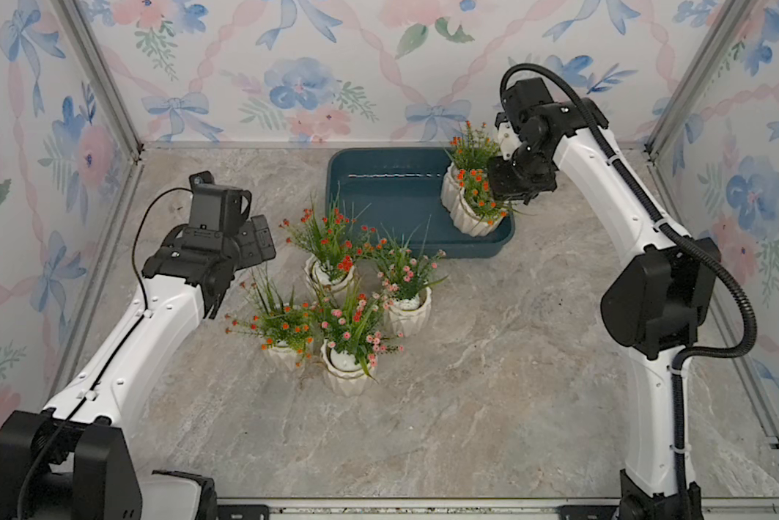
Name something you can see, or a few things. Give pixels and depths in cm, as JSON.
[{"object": "teal plastic storage box", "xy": [394, 193], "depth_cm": 115.3}]
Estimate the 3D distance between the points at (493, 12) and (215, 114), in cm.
61.8
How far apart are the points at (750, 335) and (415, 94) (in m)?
0.799
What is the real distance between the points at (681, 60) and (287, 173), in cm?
83.6
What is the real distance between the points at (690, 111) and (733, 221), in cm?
25.9
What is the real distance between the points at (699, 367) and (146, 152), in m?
1.176
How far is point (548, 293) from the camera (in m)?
1.002
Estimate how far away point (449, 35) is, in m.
1.059
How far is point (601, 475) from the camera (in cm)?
81.0
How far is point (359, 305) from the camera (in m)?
0.802
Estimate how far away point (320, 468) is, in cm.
81.8
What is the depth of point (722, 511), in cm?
79.3
